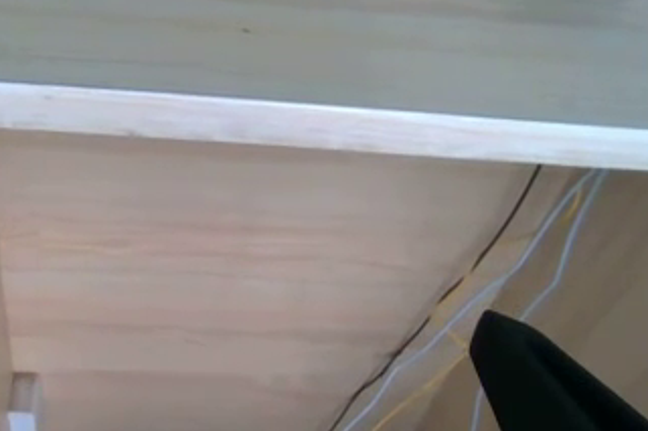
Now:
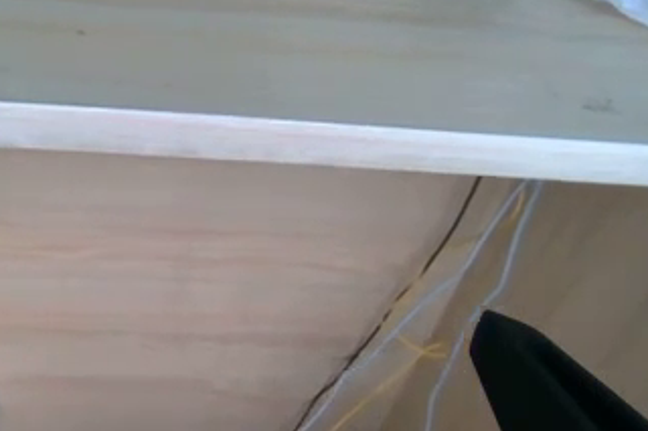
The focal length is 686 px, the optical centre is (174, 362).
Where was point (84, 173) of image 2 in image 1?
[143, 168]
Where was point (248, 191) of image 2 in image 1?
[304, 187]
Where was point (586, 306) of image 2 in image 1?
out of view
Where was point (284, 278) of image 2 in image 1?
[334, 274]
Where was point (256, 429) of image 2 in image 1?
[299, 426]
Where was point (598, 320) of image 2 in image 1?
out of view
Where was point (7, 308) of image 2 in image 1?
[58, 303]
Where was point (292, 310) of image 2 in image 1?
[340, 306]
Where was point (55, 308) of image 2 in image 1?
[106, 303]
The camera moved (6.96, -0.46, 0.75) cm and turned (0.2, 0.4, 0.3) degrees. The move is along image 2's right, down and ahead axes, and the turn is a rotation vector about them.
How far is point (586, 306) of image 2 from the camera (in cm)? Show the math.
In image 1: out of view, so can't triangulate
Depth ≈ 80.3 cm
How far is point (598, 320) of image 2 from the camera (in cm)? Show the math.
In image 1: out of view, so can't triangulate
Depth ≈ 78.4 cm
